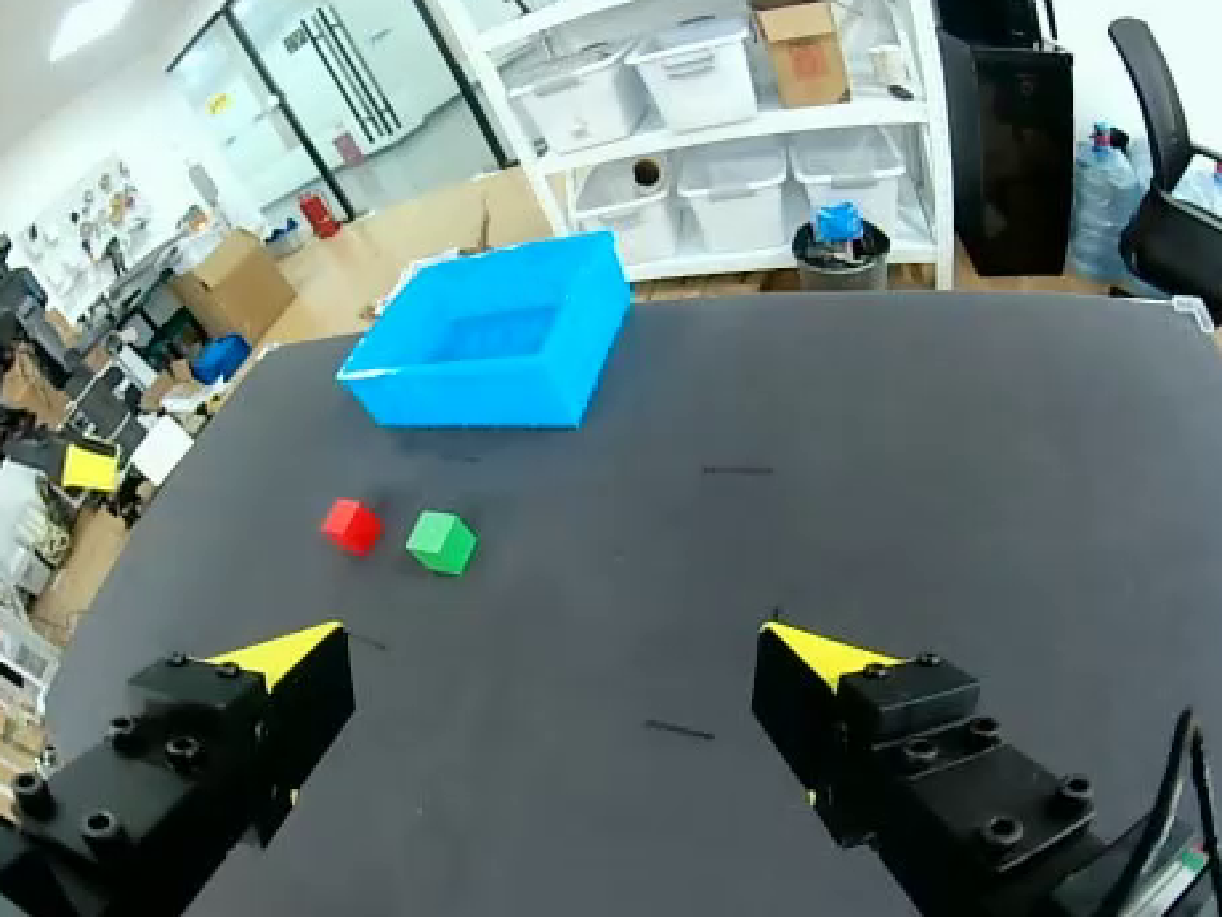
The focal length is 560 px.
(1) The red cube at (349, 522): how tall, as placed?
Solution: 1.0 in.
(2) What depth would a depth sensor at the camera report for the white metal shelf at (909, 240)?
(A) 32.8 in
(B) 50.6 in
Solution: B
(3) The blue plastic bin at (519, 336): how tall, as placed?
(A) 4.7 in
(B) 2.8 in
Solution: B
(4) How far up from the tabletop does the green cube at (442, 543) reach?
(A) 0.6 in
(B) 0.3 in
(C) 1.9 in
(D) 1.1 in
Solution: D
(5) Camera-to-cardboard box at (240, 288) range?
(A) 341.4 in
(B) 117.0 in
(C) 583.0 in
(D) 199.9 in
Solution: B
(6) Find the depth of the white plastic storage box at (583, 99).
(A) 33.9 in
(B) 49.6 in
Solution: B
